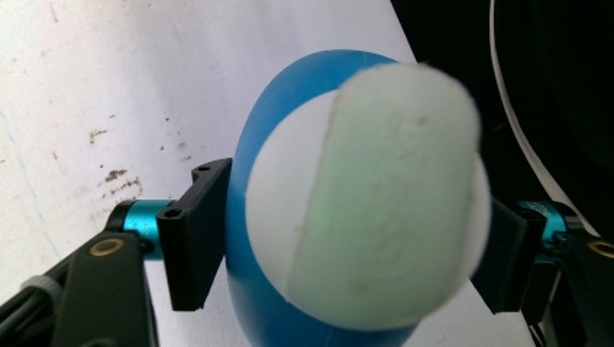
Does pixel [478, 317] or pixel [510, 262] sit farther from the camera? Pixel [478, 317].
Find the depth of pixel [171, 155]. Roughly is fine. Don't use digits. Nine inches.
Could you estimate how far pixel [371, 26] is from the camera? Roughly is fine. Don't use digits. Nine inches.
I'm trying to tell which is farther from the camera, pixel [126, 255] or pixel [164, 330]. Pixel [164, 330].
